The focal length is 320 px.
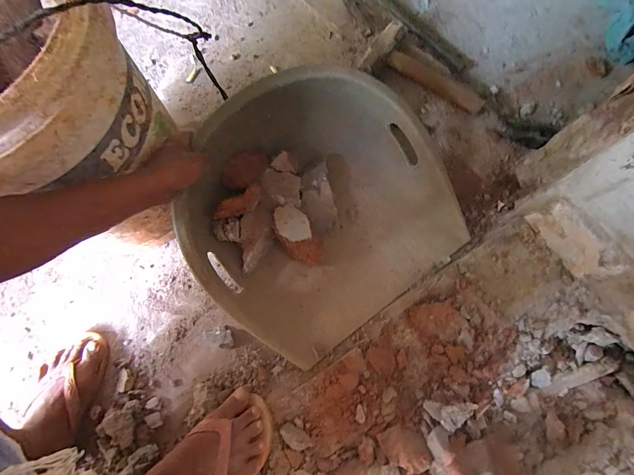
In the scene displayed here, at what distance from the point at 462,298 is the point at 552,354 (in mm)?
167

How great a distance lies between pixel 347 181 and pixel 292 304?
0.813 ft

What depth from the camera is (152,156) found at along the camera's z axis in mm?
423

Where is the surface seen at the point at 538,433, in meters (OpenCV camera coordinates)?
(0.330, 0.291, 0.474)

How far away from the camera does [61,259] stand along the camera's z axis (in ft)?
1.98

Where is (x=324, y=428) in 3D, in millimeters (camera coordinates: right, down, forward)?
(11, 284, 474)

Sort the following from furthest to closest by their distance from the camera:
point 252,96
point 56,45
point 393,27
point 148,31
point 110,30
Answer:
point 148,31 > point 393,27 > point 252,96 > point 110,30 > point 56,45

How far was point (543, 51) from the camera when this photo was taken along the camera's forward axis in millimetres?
665

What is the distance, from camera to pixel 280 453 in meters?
0.46

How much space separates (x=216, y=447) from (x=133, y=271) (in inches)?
13.45

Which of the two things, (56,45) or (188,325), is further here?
(188,325)

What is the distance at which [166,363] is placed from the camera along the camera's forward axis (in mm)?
541

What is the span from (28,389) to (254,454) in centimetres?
41.1

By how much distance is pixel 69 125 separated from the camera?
1.032 ft

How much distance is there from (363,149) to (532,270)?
341 millimetres

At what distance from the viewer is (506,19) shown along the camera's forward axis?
0.70m

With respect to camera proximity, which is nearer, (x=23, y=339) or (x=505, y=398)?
(x=505, y=398)

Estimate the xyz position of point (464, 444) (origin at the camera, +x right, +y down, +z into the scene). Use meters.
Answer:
(0.209, 0.295, 0.453)

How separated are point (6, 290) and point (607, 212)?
3.112 ft

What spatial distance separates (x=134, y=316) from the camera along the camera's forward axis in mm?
564

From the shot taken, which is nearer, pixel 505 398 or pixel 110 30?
pixel 110 30

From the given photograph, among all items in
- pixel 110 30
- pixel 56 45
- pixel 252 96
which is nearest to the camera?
pixel 56 45

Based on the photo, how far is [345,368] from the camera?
466mm
